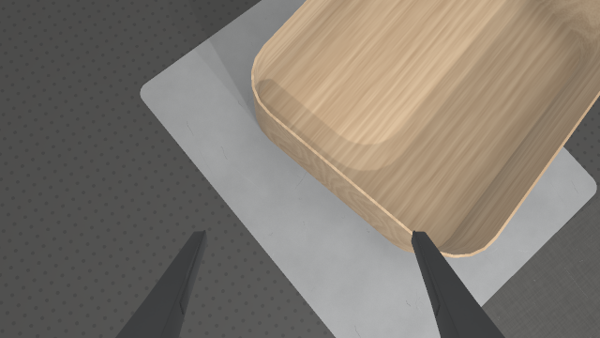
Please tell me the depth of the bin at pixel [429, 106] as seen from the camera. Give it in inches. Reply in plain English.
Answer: 15.9 inches, roughly.
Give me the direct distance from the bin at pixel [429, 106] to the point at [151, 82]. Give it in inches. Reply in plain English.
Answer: Estimated: 11.0 inches.
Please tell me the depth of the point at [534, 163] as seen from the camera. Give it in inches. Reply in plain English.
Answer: 13.3 inches or so.
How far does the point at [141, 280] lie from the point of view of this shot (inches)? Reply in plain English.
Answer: 14.2 inches from the camera.
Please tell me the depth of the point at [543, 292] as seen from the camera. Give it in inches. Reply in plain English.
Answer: Roughly 42.8 inches from the viewpoint.
